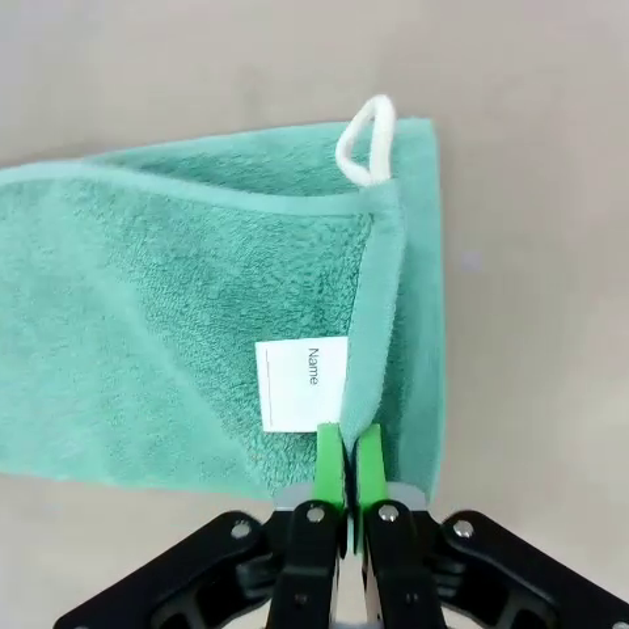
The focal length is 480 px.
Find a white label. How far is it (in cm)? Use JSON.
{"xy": [300, 381], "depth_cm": 14.6}
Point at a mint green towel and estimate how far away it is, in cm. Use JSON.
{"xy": [138, 302], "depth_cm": 20.7}
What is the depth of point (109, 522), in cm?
25.0
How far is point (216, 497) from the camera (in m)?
0.24
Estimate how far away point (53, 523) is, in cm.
25.3
